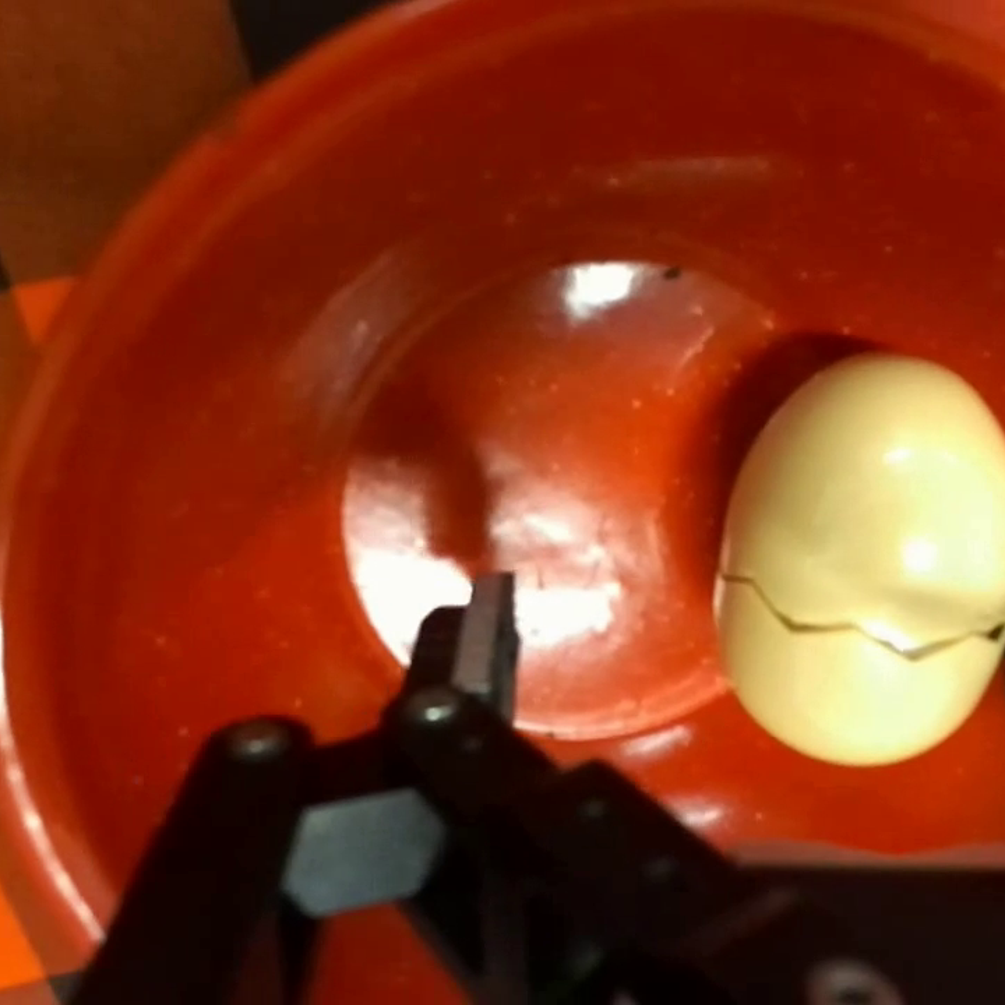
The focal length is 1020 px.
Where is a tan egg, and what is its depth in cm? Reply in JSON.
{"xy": [873, 559], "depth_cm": 14.0}
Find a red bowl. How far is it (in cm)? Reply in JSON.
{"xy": [3, 642], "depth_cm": 12.2}
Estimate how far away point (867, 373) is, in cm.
14.8
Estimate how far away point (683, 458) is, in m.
0.18
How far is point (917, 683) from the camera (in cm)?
14.4
